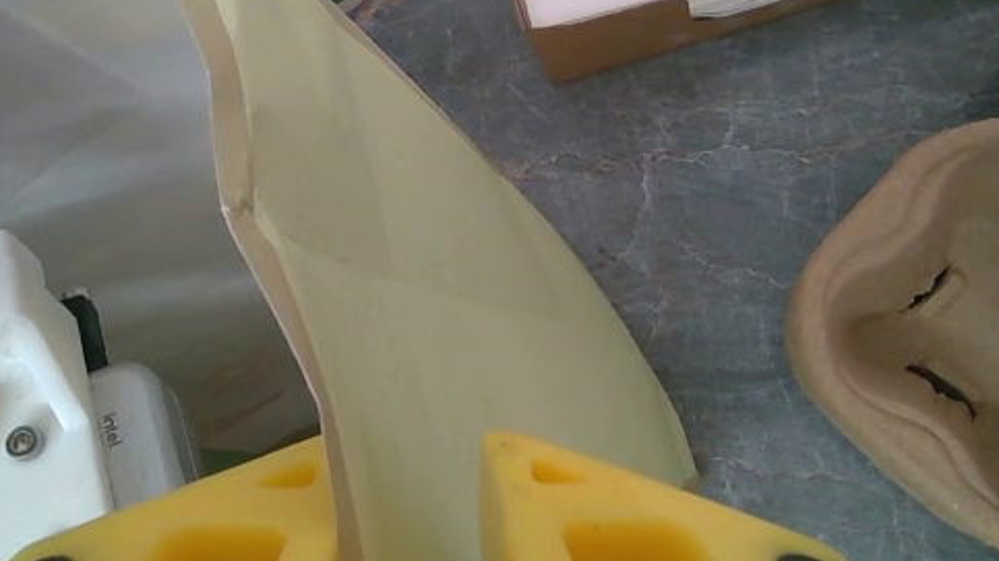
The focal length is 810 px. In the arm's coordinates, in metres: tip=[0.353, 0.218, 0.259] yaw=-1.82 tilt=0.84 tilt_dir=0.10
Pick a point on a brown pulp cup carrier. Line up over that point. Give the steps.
Brown pulp cup carrier: at (929, 315)
Going straight down, the gripper lands at: (423, 467)
Gap right in the picture: about 0.094 m
Gap up in the picture: about 0.038 m
Picture right, in the arm's axes = (cos(yaw), sin(yaw)) = (cos(-1.82), sin(-1.82)) = (-0.247, -0.969)
Picture up, in the arm's axes = (-sin(yaw), cos(yaw)) = (0.969, -0.247)
Move = gap right * picture right + gap up * picture up = 0.094 * (-0.247, -0.969) + 0.038 * (0.969, -0.247) = (0.014, -0.100) m
New position = tip + move = (0.353, 0.218) + (0.014, -0.100) = (0.367, 0.118) m
Length of the move = sqrt(0.014^2 + (-0.100)^2) = 0.101 m
Lined up before the move (within 0.02 m)? 0.101 >= 0.02, so no
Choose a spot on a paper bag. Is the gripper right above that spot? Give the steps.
Paper bag: at (253, 98)
Going straight down, the gripper lands at: (423, 467)
Gap right in the picture: about -0.011 m
Gap up in the picture: about 0.039 m
Picture right, in the arm's axes = (cos(yaw), sin(yaw)) = (cos(-1.82), sin(-1.82)) = (-0.247, -0.969)
Picture up, in the arm's axes = (-sin(yaw), cos(yaw)) = (0.969, -0.247)
Move = gap right * picture right + gap up * picture up = -0.011 * (-0.247, -0.969) + 0.039 * (0.969, -0.247) = (0.041, 0.001) m
New position = tip + move = (0.353, 0.218) + (0.041, 0.001) = (0.394, 0.219) m
Length of the move = sqrt(0.041^2 + 0.001^2) = 0.041 m
Lined up (within 0.02 m)? 0.041 >= 0.02, so no
